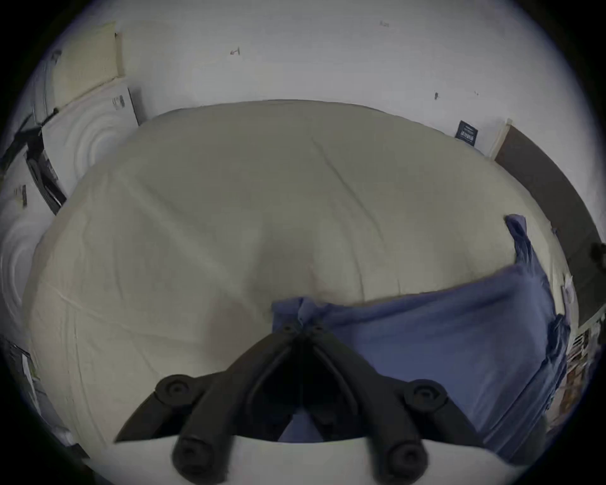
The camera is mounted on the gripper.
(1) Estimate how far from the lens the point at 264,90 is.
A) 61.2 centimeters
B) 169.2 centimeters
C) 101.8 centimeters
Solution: A) 61.2 centimeters
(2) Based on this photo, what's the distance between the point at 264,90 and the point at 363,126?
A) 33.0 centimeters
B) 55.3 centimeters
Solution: B) 55.3 centimeters
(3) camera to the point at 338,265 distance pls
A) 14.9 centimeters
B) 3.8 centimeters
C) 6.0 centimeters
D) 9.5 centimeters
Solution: A) 14.9 centimeters
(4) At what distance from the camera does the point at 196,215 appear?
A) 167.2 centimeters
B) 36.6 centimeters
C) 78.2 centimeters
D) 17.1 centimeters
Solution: D) 17.1 centimeters
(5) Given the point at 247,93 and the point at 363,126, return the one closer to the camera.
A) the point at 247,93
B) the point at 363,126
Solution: B) the point at 363,126
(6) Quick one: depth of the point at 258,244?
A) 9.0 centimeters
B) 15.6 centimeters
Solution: B) 15.6 centimeters
